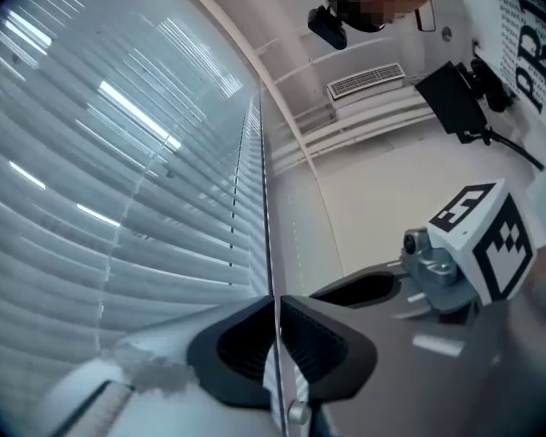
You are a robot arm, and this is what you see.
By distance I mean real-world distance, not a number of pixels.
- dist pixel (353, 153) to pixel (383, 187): 0.7 metres
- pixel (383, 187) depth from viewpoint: 1.6 metres
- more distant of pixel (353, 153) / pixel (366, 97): pixel (353, 153)
